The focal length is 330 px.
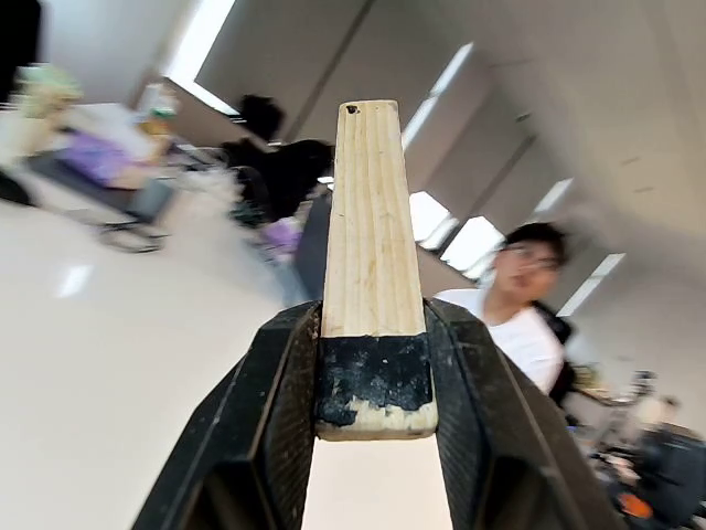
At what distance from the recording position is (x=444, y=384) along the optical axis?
75 mm

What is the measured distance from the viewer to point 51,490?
224 millimetres

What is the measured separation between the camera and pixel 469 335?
71 mm

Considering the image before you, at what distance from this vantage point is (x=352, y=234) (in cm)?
12.0

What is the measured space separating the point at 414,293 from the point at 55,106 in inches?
33.56

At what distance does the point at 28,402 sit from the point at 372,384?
33.1 centimetres

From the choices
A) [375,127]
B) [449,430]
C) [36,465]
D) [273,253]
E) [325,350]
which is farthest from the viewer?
[273,253]

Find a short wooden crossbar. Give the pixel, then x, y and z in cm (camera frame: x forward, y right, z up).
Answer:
[370,210], at (12.7, 0.2, 2.9)

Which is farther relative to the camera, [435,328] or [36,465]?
[36,465]

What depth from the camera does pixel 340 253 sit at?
0.379 ft

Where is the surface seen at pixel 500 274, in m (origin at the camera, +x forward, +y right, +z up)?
(0.995, 0.402, 0.039)

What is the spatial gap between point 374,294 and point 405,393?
0.032m

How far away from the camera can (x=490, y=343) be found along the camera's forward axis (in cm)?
6.8

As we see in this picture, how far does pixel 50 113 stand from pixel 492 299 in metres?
1.116

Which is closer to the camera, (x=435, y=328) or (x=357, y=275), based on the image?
(x=435, y=328)

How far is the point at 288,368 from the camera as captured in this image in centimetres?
6.5

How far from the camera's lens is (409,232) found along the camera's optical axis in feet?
0.395

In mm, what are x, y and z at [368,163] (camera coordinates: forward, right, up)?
(142, 2, 52)
